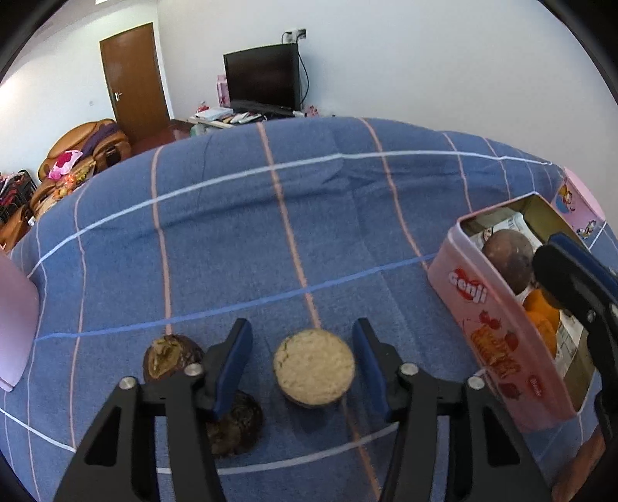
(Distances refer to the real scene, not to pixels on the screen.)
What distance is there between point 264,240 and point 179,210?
66mm

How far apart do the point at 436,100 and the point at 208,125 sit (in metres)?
1.612

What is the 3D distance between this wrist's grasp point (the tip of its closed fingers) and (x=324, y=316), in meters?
0.014

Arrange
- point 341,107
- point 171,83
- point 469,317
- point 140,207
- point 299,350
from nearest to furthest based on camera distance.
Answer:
point 299,350 < point 469,317 < point 140,207 < point 341,107 < point 171,83

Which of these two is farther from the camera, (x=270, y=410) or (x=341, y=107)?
(x=341, y=107)

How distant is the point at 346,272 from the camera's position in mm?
150

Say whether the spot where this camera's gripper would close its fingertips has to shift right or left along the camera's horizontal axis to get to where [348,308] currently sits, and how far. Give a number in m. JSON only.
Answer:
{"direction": "right", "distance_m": 0.027}

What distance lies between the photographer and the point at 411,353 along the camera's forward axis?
0.377 ft

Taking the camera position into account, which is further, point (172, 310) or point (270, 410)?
point (172, 310)

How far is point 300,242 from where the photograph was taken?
0.157m

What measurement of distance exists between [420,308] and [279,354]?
9.4cm

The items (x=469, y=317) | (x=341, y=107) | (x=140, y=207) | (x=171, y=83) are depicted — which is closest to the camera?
(x=469, y=317)

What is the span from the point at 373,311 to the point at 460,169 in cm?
17.1

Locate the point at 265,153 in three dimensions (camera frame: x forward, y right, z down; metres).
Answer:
(0.157, -0.027, -0.081)

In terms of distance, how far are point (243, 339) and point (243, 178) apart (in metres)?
0.109

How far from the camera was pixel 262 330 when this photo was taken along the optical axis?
0.416ft

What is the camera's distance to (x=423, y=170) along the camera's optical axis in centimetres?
17.4

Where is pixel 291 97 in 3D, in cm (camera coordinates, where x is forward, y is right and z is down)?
(113.4, -6.3, -97.8)

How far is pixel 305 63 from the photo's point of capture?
1040 millimetres

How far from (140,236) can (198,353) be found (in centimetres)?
10.1

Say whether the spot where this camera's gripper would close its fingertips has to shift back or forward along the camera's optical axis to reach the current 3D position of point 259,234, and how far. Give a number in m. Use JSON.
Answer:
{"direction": "forward", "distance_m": 0.025}

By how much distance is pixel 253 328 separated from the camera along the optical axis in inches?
5.02

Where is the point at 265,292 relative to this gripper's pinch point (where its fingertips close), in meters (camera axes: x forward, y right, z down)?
(0.011, -0.022, -0.018)

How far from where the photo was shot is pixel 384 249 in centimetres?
16.1

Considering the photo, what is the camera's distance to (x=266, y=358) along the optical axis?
11.7cm

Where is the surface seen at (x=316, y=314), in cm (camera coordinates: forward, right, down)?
(13.3, 0.8, 2.8)

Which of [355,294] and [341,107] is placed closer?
[355,294]
